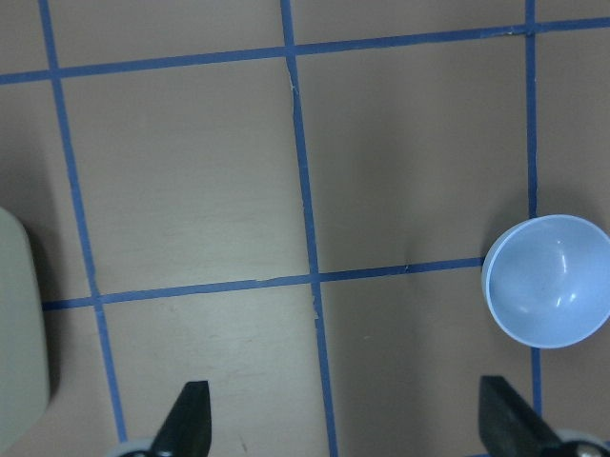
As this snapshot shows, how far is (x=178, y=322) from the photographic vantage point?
0.49m

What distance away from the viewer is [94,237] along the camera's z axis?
474 mm

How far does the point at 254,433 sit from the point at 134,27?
45.9 centimetres

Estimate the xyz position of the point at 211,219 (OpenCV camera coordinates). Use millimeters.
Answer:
(-103, -12, 473)

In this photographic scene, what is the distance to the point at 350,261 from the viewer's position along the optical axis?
0.48 metres

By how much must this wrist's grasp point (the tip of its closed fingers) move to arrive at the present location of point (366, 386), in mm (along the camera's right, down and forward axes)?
(55, 120, 342)

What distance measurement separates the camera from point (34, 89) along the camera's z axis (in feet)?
1.48

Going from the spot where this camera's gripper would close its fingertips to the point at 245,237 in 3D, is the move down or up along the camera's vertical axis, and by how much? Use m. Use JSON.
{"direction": "up", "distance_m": 0.050}

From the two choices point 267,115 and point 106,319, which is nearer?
point 267,115

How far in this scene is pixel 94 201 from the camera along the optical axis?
0.47 m

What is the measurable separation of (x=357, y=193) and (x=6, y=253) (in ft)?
1.16

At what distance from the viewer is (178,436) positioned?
0.11 meters

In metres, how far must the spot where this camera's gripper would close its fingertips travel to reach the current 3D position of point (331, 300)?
0.33

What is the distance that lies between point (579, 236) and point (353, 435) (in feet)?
1.07

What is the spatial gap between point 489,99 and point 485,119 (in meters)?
0.02

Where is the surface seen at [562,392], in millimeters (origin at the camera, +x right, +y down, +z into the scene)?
(294, 187, 508)

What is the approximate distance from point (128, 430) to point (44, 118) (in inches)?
14.06

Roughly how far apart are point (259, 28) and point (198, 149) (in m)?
0.14

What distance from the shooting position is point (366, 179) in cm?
46.8

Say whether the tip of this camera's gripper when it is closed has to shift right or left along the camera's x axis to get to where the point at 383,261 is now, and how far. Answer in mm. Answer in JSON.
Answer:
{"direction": "right", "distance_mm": 70}

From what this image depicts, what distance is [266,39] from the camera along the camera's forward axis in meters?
0.45

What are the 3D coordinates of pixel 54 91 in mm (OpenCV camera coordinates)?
(-259, -142, 452)

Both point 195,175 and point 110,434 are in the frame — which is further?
point 110,434

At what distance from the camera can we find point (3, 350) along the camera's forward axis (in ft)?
1.36
